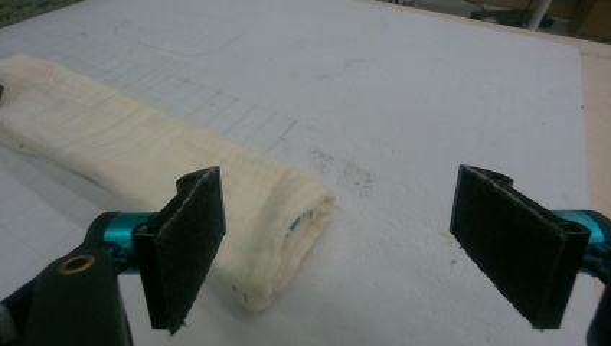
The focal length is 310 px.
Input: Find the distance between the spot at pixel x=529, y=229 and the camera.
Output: 7.1 centimetres
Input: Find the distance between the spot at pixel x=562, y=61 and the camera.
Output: 31.1 centimetres
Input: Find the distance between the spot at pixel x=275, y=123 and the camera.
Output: 24.2 centimetres
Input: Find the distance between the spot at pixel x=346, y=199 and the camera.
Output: 19.3 centimetres
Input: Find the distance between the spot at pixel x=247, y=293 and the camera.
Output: 13.3 centimetres
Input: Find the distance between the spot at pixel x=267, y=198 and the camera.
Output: 17.4 centimetres
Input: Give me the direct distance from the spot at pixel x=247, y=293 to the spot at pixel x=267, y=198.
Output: 5.5 centimetres
